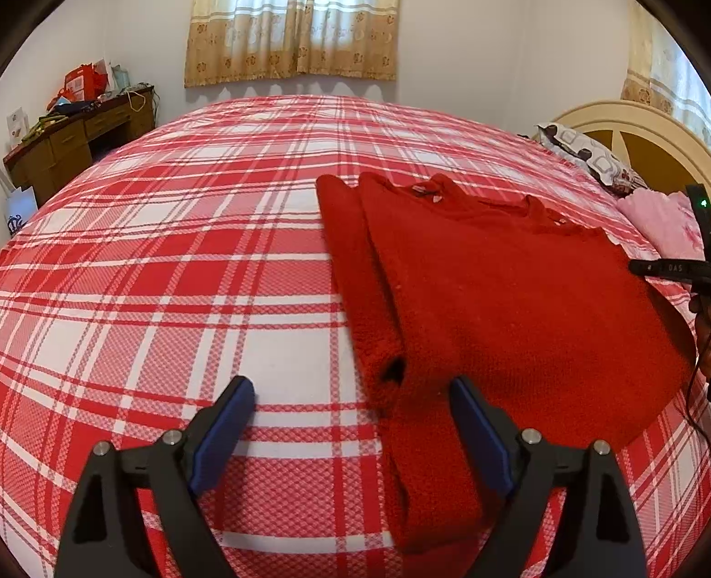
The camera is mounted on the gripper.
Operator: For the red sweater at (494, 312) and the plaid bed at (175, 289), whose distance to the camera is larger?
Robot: the plaid bed
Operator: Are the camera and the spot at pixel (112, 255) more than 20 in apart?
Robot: no
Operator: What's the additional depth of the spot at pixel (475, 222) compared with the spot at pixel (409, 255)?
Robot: 3.1 in
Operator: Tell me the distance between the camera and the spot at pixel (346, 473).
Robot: 3.7 in
